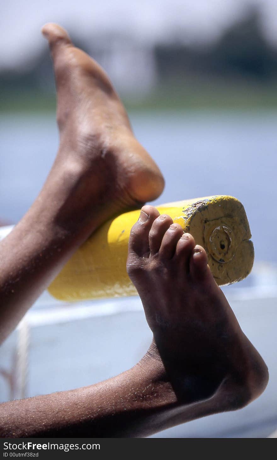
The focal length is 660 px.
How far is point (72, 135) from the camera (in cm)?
85.4
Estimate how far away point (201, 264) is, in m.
0.626
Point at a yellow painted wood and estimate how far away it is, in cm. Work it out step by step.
Pixel: (194, 219)
Edges: (50, 285), (247, 225)
Size in the image = sqrt((247 - 50)**2 + (285 - 225)**2) = 206 px
Physical size ~ 23.0 cm
Depth = focal length * physical size / size in the image = 660 * 23.0 / 206 = 73.7 cm
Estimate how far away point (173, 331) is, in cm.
65.9
